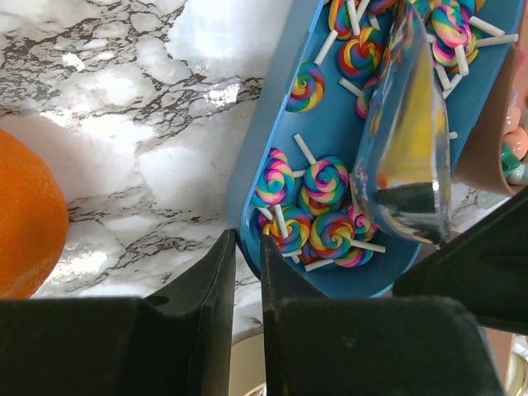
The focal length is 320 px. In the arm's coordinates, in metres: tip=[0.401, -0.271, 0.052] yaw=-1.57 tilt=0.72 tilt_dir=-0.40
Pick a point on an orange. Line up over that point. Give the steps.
Orange: at (34, 214)
Where the gripper would land: (252, 242)
Gap right in the picture ≈ -0.079 m
Gap up in the picture ≈ 0.024 m
Picture right, in the arm's axes = (cos(yaw), sin(yaw)) = (cos(-1.57), sin(-1.57)) = (0.001, -1.000)
Picture up, in the arm's axes = (-sin(yaw), cos(yaw)) = (1.000, 0.001)
Move = gap right × picture right + gap up × picture up = -0.079 × (0.001, -1.000) + 0.024 × (1.000, 0.001) = (0.024, 0.079) m
Goal = tip + move = (0.401, -0.271) + (0.024, 0.079) = (0.425, -0.192) m
Distance to move = √(0.024² + 0.079²) = 0.083 m
Lined up to begin with (within 0.02 m)? 0.083 ≥ 0.02, so no
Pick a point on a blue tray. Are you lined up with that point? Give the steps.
Blue tray: at (331, 128)
Where the gripper would land: (252, 242)
Gap right in the picture ≈ 0.050 m
Gap up in the picture ≈ 0.051 m
Picture right, in the arm's axes = (cos(yaw), sin(yaw)) = (cos(-1.57), sin(-1.57)) = (0.001, -1.000)
Picture up, in the arm's axes = (-sin(yaw), cos(yaw)) = (1.000, 0.001)
Move = gap right × picture right + gap up × picture up = 0.050 × (0.001, -1.000) + 0.051 × (1.000, 0.001) = (0.051, -0.050) m
Goal = tip + move = (0.401, -0.271) + (0.051, -0.050) = (0.452, -0.321) m
Distance to move = √(0.051² + (-0.050)²) = 0.071 m
Lined up (within 0.02 m)? 0.071 ≥ 0.02, so no
